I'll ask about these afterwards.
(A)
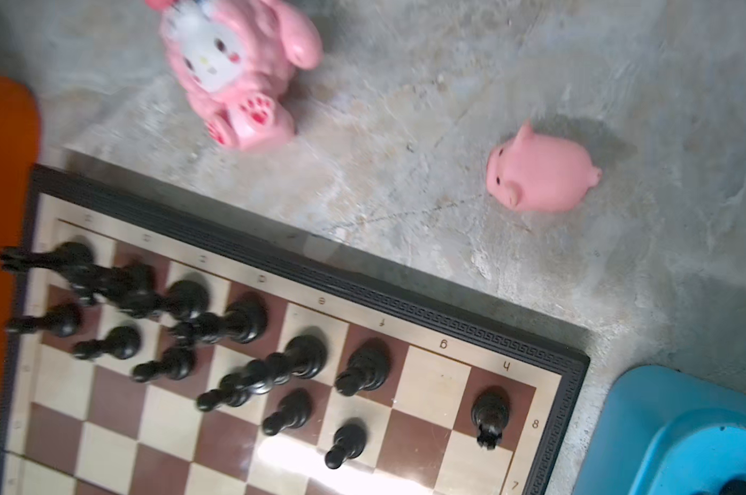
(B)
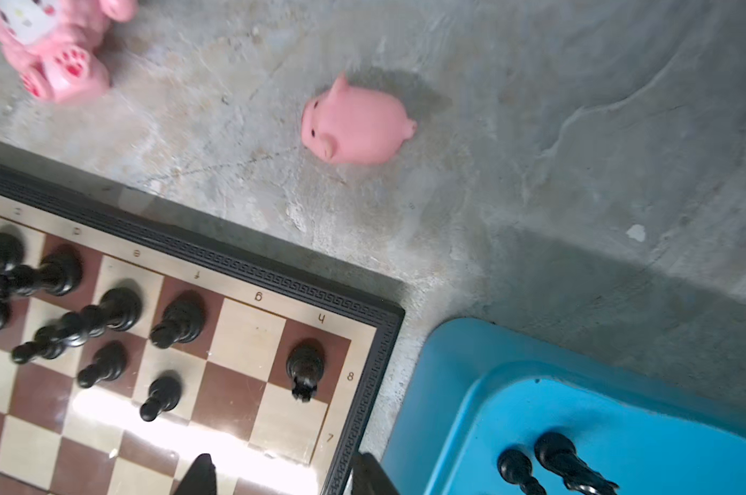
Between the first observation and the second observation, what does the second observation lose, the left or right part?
left
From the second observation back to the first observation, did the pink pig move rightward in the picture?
yes
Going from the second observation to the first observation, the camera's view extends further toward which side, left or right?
left
